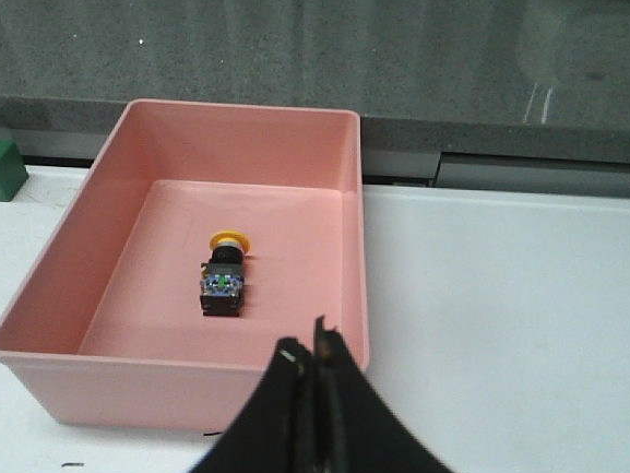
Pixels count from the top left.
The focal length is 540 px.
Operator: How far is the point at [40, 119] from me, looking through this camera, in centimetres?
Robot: 58.4
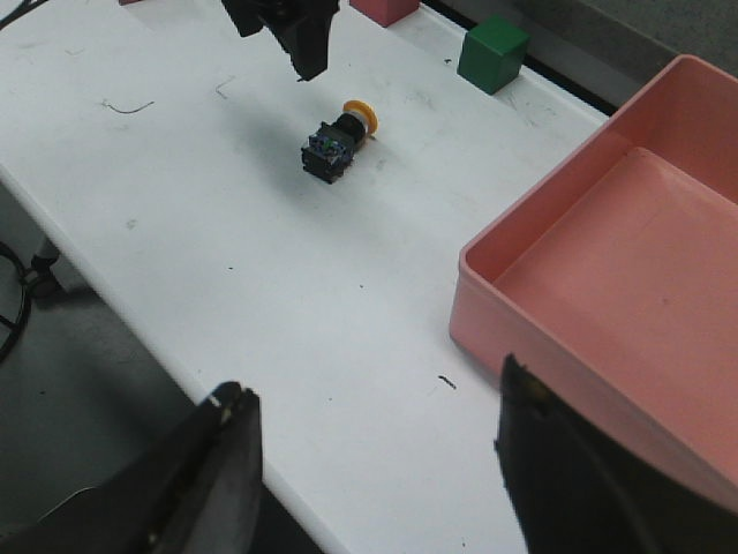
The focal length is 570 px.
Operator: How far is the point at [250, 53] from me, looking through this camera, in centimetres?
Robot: 60.9
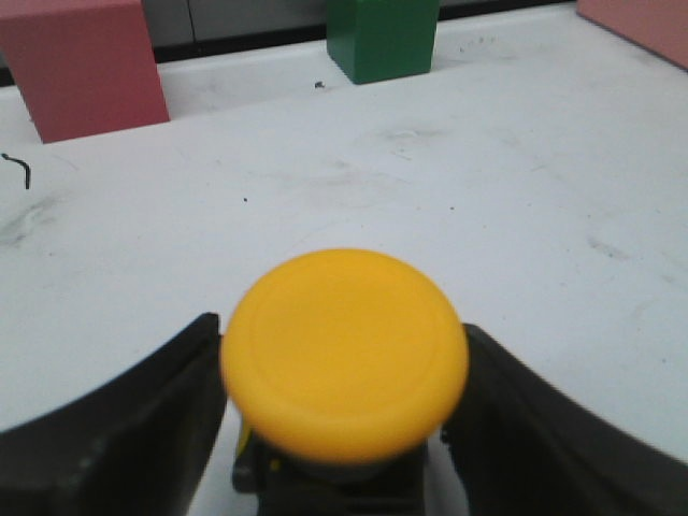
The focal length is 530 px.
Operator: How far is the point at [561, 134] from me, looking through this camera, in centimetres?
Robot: 26.6
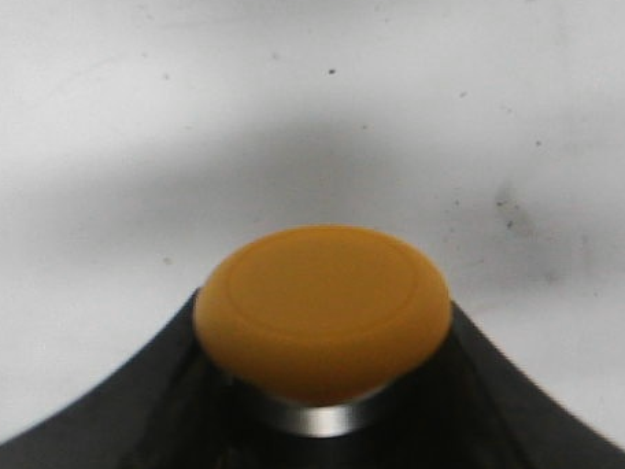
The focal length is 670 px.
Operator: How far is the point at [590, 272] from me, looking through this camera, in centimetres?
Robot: 17.5
